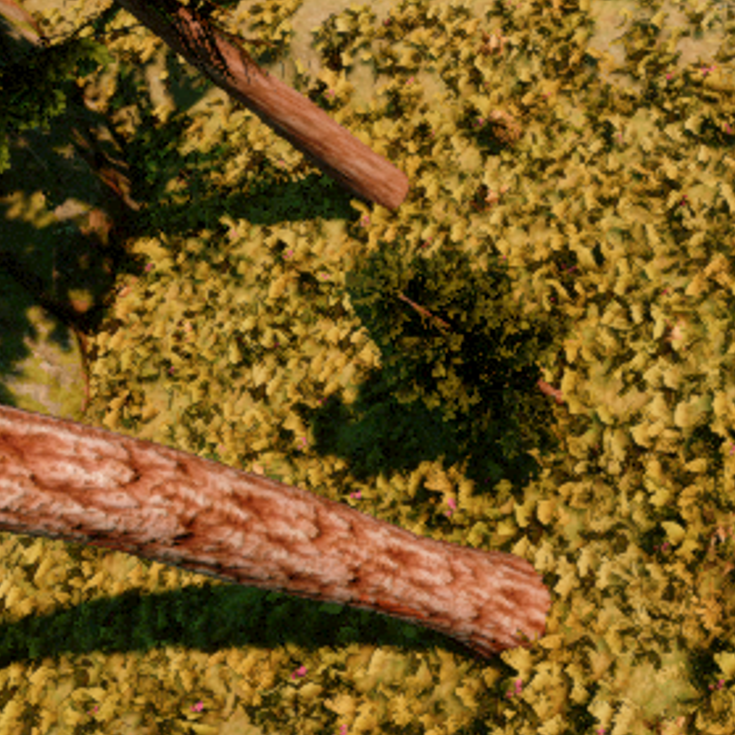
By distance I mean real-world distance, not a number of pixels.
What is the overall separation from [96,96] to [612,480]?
12.1 m

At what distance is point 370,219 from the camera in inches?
492

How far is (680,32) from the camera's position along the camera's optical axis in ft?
37.3

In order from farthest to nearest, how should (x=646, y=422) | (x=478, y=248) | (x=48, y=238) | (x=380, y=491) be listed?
1. (x=48, y=238)
2. (x=478, y=248)
3. (x=380, y=491)
4. (x=646, y=422)

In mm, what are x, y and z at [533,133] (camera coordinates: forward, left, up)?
(11992, -2476, 3515)

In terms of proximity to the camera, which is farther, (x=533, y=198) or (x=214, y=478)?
(x=533, y=198)

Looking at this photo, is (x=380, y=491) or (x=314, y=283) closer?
(x=380, y=491)

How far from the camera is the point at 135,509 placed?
5675 mm

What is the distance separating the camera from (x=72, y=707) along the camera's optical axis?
11607mm

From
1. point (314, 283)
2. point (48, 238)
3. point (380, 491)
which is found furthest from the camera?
point (48, 238)

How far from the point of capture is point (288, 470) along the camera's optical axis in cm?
1167

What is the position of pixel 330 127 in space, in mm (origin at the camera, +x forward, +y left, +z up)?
(11495, 485, 3348)

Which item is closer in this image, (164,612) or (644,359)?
(644,359)

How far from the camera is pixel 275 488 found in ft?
21.9

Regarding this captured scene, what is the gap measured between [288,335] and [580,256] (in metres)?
4.43

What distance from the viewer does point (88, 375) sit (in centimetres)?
1345

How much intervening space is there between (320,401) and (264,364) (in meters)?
1.31

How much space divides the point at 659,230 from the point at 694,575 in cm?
439

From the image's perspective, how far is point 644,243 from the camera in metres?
10.4

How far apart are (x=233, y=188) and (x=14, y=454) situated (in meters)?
9.50

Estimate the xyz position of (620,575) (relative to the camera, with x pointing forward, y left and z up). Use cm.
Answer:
(876, -262, -207)

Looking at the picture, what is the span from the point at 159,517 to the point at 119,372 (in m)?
7.92

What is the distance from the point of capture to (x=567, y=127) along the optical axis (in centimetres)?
1170
